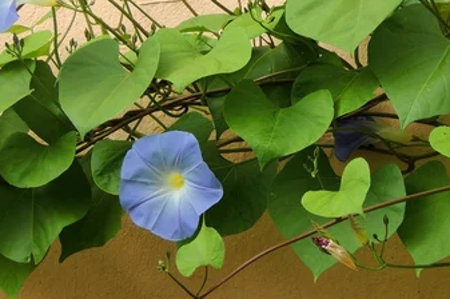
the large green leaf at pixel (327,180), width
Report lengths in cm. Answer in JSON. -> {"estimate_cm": 10.1}
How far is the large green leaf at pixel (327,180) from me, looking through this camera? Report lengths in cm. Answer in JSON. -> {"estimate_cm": 116.2}
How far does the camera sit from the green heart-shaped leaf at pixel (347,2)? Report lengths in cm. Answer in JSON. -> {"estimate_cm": 112.1}
